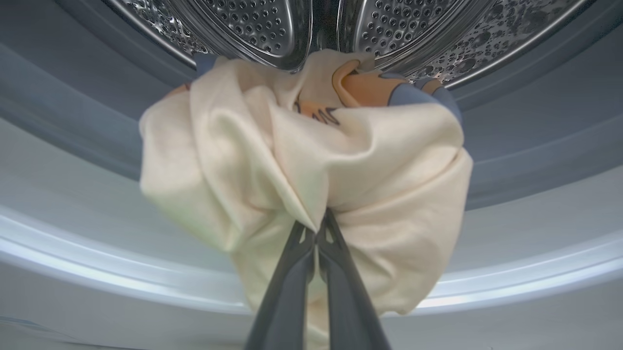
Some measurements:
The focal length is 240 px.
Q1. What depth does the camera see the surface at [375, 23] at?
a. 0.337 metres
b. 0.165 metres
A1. a

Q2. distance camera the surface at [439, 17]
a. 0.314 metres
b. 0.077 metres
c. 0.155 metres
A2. a

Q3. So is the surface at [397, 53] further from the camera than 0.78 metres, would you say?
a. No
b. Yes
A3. a

